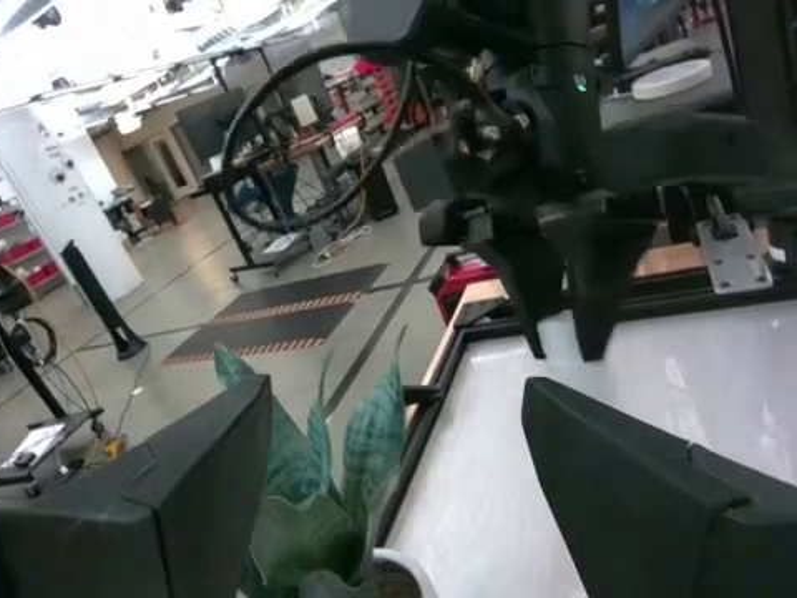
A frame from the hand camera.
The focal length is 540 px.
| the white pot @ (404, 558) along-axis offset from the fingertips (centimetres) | 17.4 |
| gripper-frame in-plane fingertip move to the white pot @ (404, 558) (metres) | 0.023 right / 0.219 down |
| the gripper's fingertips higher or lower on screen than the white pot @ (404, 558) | higher |
